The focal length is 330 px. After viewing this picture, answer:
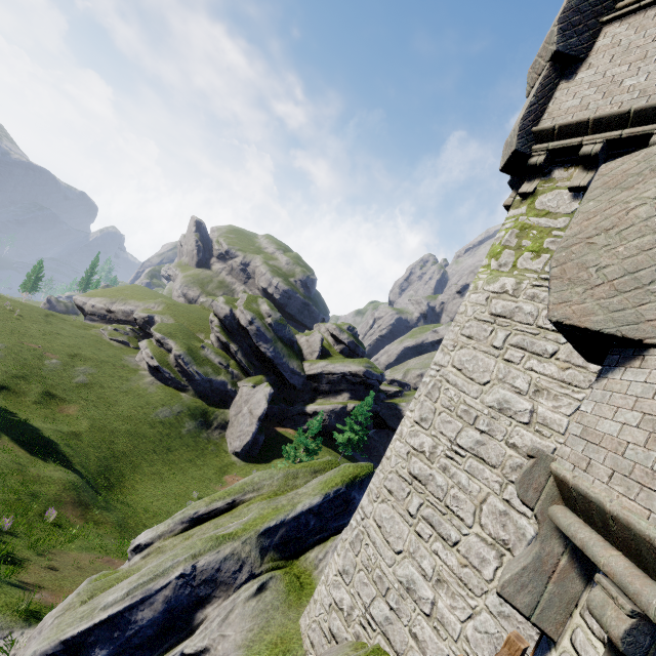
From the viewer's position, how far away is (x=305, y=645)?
23.0ft

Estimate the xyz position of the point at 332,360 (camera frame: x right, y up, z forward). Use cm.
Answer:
(71, -494, 5016)

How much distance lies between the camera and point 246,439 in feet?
129

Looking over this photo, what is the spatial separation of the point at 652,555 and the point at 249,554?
9.04 m

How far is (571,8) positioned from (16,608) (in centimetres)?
2238

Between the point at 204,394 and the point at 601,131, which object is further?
the point at 204,394

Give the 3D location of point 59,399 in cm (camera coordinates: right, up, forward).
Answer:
(-2620, -696, 3206)

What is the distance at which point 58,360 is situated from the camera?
36656mm

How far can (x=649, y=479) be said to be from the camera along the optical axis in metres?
2.18

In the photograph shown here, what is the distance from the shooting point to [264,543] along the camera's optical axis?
8875 millimetres

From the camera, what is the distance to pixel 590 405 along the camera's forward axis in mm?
3045

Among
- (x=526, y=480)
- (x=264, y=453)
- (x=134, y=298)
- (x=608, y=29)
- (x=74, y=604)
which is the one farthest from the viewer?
(x=134, y=298)

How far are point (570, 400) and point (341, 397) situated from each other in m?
43.2

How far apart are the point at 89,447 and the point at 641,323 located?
36.7 meters

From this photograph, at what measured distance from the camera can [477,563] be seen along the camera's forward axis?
5.27 meters

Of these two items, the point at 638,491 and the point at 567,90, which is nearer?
the point at 638,491

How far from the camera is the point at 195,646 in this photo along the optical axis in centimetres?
762

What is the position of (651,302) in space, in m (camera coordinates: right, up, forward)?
(2.70, 0.21, 2.74)

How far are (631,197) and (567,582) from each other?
3.58 m

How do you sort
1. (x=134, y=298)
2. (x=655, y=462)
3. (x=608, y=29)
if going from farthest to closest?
1. (x=134, y=298)
2. (x=608, y=29)
3. (x=655, y=462)

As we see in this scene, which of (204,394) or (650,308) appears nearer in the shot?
(650,308)

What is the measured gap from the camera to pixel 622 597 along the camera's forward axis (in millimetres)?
2102

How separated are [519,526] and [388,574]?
8.89ft
